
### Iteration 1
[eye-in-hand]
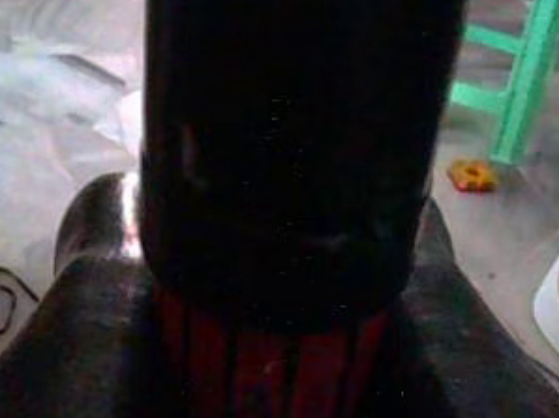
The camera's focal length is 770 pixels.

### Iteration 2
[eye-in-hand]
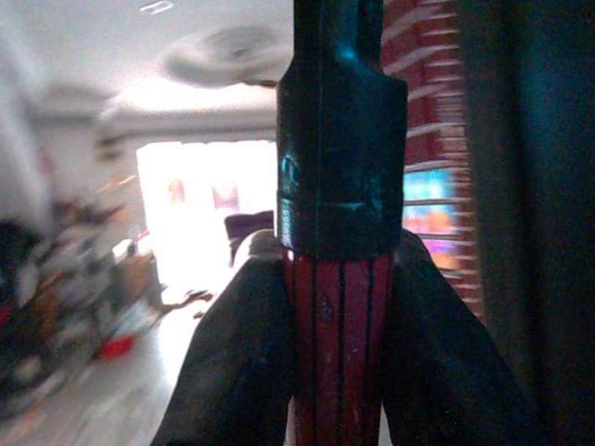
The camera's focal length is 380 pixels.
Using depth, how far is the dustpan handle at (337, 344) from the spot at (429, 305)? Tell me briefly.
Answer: Roughly 1.8 centimetres in a straight line.
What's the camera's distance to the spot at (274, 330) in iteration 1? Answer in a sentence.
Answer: It's roughly 6.3 centimetres from the lens.
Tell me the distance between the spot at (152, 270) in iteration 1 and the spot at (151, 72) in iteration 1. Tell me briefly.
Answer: Around 1.7 centimetres, point to point.
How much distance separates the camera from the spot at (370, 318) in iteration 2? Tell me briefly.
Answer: 6.6 centimetres, roughly.
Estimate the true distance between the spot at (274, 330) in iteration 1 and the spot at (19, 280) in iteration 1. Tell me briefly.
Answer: ~116.6 centimetres
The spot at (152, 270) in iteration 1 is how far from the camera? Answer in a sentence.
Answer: That's 6.6 centimetres.
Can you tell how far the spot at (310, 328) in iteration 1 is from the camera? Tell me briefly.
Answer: Maybe 6.3 centimetres.
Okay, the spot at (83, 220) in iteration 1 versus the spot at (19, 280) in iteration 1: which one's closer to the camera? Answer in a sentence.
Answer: That's the spot at (83, 220) in iteration 1.
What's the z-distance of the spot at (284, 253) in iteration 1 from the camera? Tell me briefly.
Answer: Somewhere near 5.9 centimetres.
